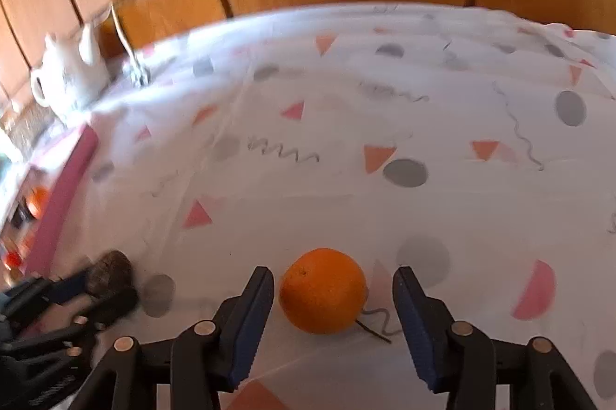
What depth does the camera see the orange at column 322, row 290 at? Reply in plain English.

0.116 meters from the camera.

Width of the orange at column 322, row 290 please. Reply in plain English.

Approximately 0.038 meters.

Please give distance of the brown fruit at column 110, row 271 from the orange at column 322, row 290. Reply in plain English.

0.147 meters or so.

